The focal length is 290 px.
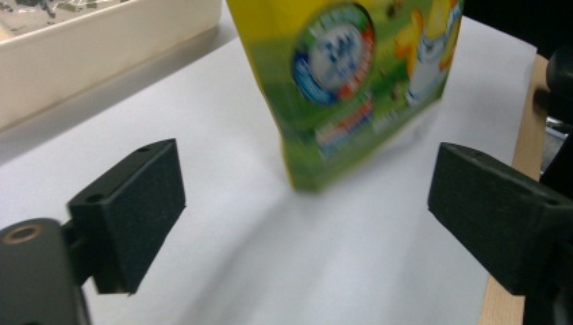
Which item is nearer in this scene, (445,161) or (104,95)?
(445,161)

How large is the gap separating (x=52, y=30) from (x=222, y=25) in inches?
5.93

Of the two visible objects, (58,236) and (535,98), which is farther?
(535,98)

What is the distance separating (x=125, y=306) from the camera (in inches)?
5.03

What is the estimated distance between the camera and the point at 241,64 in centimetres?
24.6

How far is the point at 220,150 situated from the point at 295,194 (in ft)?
0.182

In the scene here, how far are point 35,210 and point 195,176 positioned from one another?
0.080 metres

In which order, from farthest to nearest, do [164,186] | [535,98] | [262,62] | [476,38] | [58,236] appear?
1. [476,38]
2. [535,98]
3. [262,62]
4. [164,186]
5. [58,236]

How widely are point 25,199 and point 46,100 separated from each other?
0.067m

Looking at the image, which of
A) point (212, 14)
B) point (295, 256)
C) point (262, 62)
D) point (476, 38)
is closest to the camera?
point (262, 62)

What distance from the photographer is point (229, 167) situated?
0.182 metres

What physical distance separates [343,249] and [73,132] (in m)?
0.178

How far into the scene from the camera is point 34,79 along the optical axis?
16.6 cm

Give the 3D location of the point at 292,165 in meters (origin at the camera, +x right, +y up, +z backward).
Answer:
(0.004, -0.002, -0.168)

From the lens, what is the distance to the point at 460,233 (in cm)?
8.8

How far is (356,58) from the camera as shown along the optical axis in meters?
0.148

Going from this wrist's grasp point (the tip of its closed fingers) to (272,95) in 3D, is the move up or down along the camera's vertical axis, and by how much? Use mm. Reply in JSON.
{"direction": "up", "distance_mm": 38}

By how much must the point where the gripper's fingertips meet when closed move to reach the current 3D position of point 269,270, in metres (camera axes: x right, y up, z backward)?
(-0.019, -0.048, -0.036)

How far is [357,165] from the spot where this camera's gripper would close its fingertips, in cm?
9.4

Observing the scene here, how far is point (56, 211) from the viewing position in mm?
149

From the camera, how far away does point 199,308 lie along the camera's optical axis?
132mm

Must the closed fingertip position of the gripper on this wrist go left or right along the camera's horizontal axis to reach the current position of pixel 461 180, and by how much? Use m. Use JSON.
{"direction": "right", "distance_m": 0.042}

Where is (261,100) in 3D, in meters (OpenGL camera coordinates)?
(-0.018, 0.046, -0.223)

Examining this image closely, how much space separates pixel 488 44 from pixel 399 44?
0.264 m

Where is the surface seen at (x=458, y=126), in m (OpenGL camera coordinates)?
(0.145, 0.029, -0.243)

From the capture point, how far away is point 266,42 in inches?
4.66

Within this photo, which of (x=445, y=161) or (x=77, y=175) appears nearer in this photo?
(x=445, y=161)
